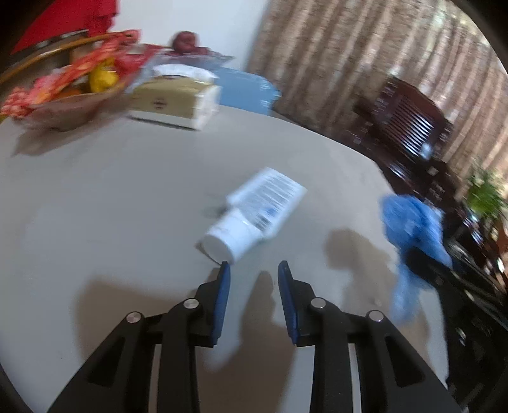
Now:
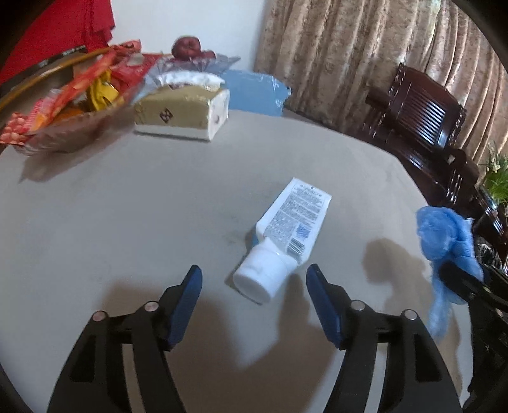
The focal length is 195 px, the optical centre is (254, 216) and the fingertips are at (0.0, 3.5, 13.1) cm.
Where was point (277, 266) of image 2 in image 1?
[242, 231]
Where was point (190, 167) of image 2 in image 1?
[179, 151]
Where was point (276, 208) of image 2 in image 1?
[249, 189]
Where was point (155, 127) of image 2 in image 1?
[149, 113]
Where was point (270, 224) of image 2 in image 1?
[240, 200]
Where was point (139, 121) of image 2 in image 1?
[134, 107]
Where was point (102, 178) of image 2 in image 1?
[96, 155]
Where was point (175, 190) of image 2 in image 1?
[163, 170]
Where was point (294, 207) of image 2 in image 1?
[265, 191]
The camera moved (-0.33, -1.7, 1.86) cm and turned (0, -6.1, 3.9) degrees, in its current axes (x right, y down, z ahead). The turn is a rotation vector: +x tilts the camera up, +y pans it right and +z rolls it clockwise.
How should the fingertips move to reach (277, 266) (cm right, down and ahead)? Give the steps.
Match in image 1: (242, 231)
Lens distortion: small
With the camera's turn undone = (242, 231) rotated by (0, 6.1, -3.9) degrees = (264, 231)
Shift in y = 231 − 266 = -35 px
Pixels from centre = 231 − 216 = 15 px
Depth = (focal length × move down − pixels from centre × move ahead) ÷ shift = (195 × (-1.7) − 15 × 1.86) ÷ (-35) = (-331.5 − 27.9) ÷ (-35) = -359.4 ÷ (-35) = 10.3 cm
Right of the camera = (x − centre x) × depth ÷ focal length = (277 − 254) × 10.3 ÷ 195 = 1.2 cm
Down from the camera = (y − centre y) × depth ÷ focal length = (266 − 216) × 10.3 ÷ 195 = 2.6 cm
Offset = (right, down, depth) − fingertips = (1.2, 2.6, 10.3) − (0.0, 3.5, 13.1) = (1.2, -0.9, -2.8) cm
Between the fingers? maybe
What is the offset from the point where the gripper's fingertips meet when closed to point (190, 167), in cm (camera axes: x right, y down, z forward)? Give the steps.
Match in image 1: (179, 151)
Lens distortion: small
With the camera's turn undone = (179, 151) rotated by (0, 6.1, -3.9) degrees = (198, 158)
Shift in y = 158 − 167 = -9 px, too small to triangulate
Estimated depth ≈ 19.1 cm
Right of the camera ≈ -6.6 cm
Down from the camera ≈ -5.1 cm
Offset = (right, down, depth) − fingertips = (-6.6, -5.1, 19.1) − (0.0, 3.5, 13.1) = (-6.6, -8.6, 6.0) cm
Between the fingers? no
